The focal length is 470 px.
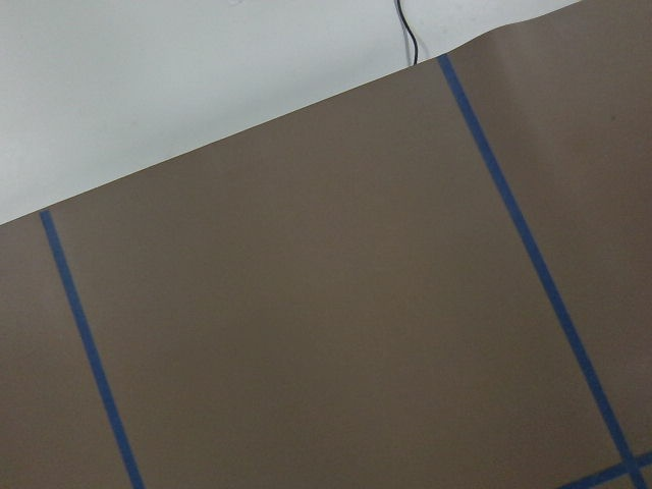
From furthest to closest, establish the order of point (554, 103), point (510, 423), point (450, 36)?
1. point (450, 36)
2. point (554, 103)
3. point (510, 423)

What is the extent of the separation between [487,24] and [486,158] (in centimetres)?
22.4

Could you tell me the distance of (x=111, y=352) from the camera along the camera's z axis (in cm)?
41.6

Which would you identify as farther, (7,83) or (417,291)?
(7,83)

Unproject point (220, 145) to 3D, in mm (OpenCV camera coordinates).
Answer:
(-97, -94, 436)

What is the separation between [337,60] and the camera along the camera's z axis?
1.809 feet

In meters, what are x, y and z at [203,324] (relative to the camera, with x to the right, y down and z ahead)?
(-0.108, 0.068, 0.416)

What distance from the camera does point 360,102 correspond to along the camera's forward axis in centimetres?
43.4

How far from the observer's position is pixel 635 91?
427 millimetres

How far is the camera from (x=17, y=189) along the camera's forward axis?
0.54 m

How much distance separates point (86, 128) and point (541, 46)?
0.49 metres

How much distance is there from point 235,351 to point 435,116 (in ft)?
0.90

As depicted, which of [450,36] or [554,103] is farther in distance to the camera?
[450,36]

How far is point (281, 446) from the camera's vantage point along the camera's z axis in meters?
0.40

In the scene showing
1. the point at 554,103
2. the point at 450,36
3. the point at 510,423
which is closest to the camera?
the point at 510,423

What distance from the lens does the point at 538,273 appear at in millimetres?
412

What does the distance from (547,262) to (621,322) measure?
80mm

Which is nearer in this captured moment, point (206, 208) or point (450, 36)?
point (206, 208)

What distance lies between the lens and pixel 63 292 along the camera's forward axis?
42.4cm

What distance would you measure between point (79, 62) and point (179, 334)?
37.0cm

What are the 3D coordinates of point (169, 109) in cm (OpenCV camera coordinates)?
(-18.2, -16.0, 54.9)

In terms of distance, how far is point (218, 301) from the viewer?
0.42 metres

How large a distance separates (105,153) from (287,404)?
35.6 centimetres
